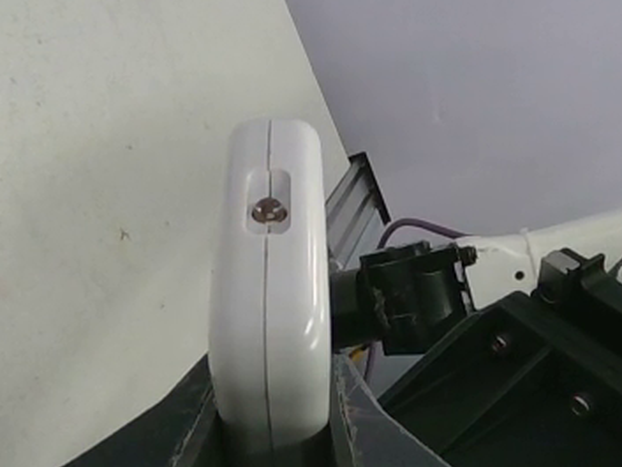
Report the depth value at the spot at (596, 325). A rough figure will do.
Estimated at 0.19 m.
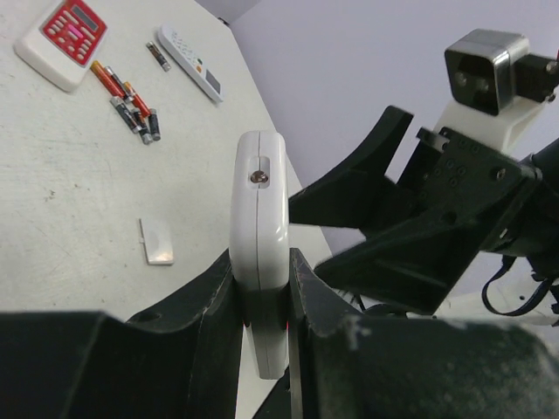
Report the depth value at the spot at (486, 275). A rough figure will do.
Estimated at 0.73 m.
